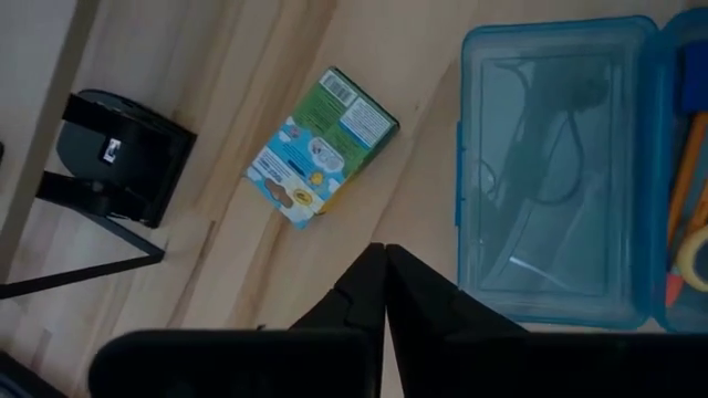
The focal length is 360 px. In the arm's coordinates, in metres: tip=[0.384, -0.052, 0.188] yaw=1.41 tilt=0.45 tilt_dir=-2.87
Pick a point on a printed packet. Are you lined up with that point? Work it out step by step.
Printed packet: pixel (321, 146)
Spot straight below the gripper: (416, 239)
Gap right in the picture ≈ -0.073 m
Gap up in the picture ≈ 0.074 m
Picture right, in the arm's axes = (cos(yaw), sin(yaw)) = (cos(1.41), sin(1.41)) = (0.160, 0.987)
Picture up, in the arm's axes = (-sin(yaw), cos(yaw)) = (-0.987, 0.160)
Move = gap right × picture right + gap up × picture up = -0.073 × (0.160, 0.987) + 0.074 × (-0.987, 0.160) = (-0.085, -0.060) m
New position = tip + move = (0.384, -0.052) + (-0.085, -0.060) = (0.299, -0.112) m
Distance to move = √((-0.085)² + (-0.060)²) = 0.104 m
Lined up (within 0.02 m)? 0.104 ≥ 0.02, so no
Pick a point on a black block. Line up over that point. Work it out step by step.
Black block: pixel (116, 155)
Spot straight below the gripper: (416, 239)
Gap right in the picture ≈ -0.285 m
Gap up in the picture ≈ 0.079 m
Picture right, in the arm's axes = (cos(yaw), sin(yaw)) = (cos(1.41), sin(1.41)) = (0.160, 0.987)
Picture up, in the arm's axes = (-sin(yaw), cos(yaw)) = (-0.987, 0.160)
Move = gap right × picture right + gap up × picture up = -0.285 × (0.160, 0.987) + 0.079 × (-0.987, 0.160) = (-0.124, -0.269) m
New position = tip + move = (0.384, -0.052) + (-0.124, -0.269) = (0.260, -0.321) m
Distance to move = √((-0.124)² + (-0.269)²) = 0.296 m
Already lined up (within 0.02 m)? 0.296 ≥ 0.02, so no
